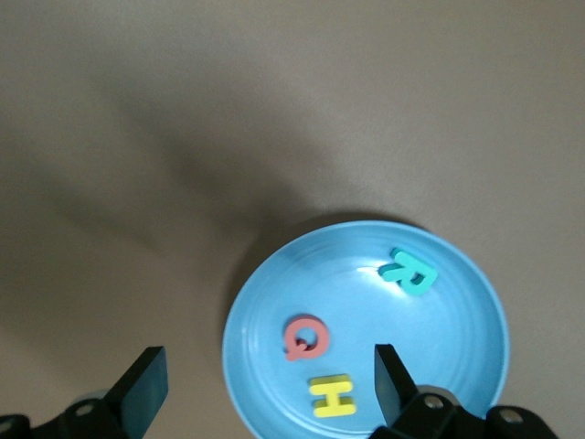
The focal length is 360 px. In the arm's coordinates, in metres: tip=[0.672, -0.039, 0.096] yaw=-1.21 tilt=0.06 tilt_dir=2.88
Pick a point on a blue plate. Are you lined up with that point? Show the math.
Blue plate: at (448, 331)
Spot straight below the gripper: (282, 283)
Offset right in the picture ≈ 0.121 m
Offset up in the picture ≈ -0.038 m
Picture right, in the arm's axes = (cos(yaw), sin(yaw)) = (cos(-1.21), sin(-1.21)) = (0.353, -0.936)
Picture up, in the arm's axes = (-sin(yaw), cos(yaw)) = (0.936, 0.353)
Move = offset right · picture right + offset up · picture up = 0.121 · (0.353, -0.936) + (-0.038) · (0.936, 0.353) = (0.007, -0.127) m
Goal = tip + move = (0.672, -0.039) + (0.007, -0.127) = (0.679, -0.166) m
Distance to move = √(0.007² + (-0.127)²) = 0.127 m
Lined up (within 0.02 m)? 0.127 ≥ 0.02, so no
